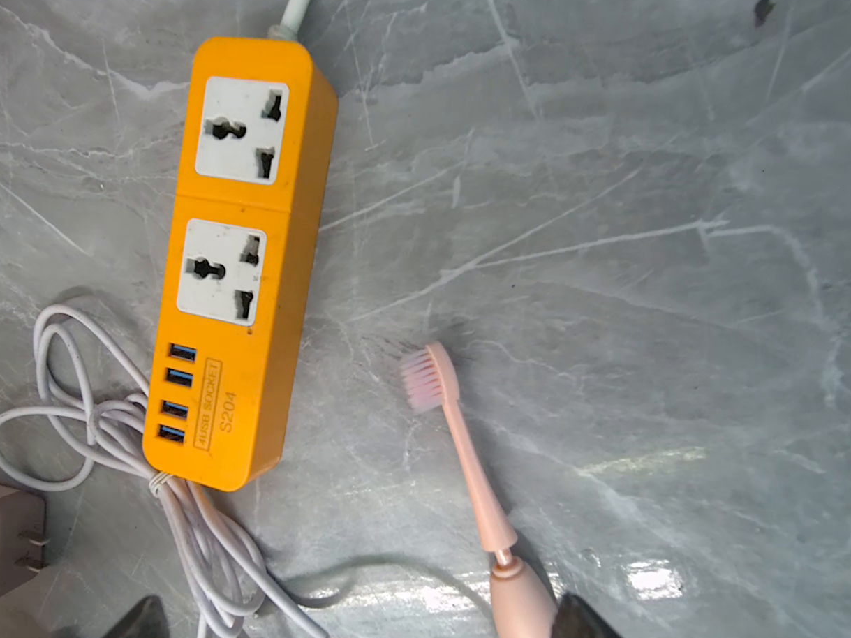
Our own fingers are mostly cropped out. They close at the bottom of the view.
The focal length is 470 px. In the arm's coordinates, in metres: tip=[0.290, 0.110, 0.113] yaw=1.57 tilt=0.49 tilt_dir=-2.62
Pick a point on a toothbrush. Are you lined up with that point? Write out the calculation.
Toothbrush: at (521, 600)
Spot straight below the gripper: (427, 474)
Offset right in the image ≈ 0.037 m
Offset up in the image ≈ -0.035 m
Image right, in the arm's axes = (cos(yaw), sin(yaw)) = (cos(1.57), sin(1.57)) = (0.001, 1.000)
Image up, in the arm's axes = (-sin(yaw), cos(yaw)) = (-1.000, 0.001)
Move = offset right * image right + offset up * image up = 0.037 * (0.001, 1.000) + (-0.035) * (-1.000, 0.001) = (0.035, 0.037) m
Goal = tip + move = (0.290, 0.110) + (0.035, 0.037) = (0.325, 0.147) m
Length of the move = sqrt(0.035^2 + 0.037^2) = 0.051 m
Lined up (within 0.02 m)? 0.051 >= 0.02, so no
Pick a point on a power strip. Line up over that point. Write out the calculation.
Power strip: at (256, 152)
Spot straight below the gripper: (427, 474)
Offset right in the image ≈ -0.061 m
Offset up in the image ≈ 0.117 m
Image right, in the arm's axes = (cos(yaw), sin(yaw)) = (cos(1.57), sin(1.57)) = (0.001, 1.000)
Image up, in the arm's axes = (-sin(yaw), cos(yaw)) = (-1.000, 0.001)
Move = offset right * image right + offset up * image up = -0.061 * (0.001, 1.000) + 0.117 * (-1.000, 0.001) = (-0.117, -0.061) m
Goal = tip + move = (0.290, 0.110) + (-0.117, -0.061) = (0.173, 0.049) m
Length of the move = sqrt((-0.117)^2 + (-0.061)^2) = 0.132 m
Lined up before the move (within 0.02 m)? 0.132 >= 0.02, so no
